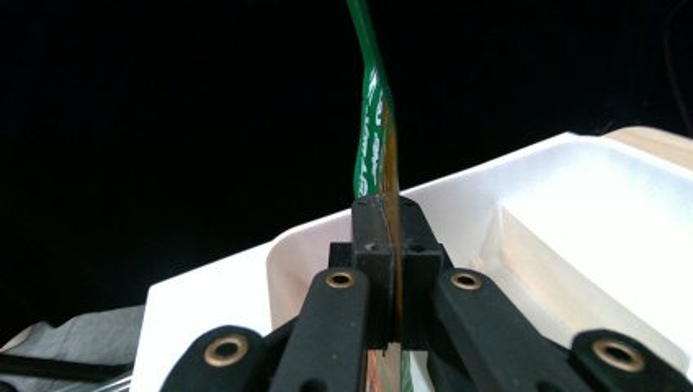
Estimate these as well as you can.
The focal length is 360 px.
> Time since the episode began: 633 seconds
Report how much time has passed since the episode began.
633 seconds
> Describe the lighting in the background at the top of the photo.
Very dark, almost black
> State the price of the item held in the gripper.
The photo can't show what the held item costs, so I can't tell.
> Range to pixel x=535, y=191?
Maybe 25.8 centimeters.
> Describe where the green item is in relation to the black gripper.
The green item is held between the jaws of the black gripper.
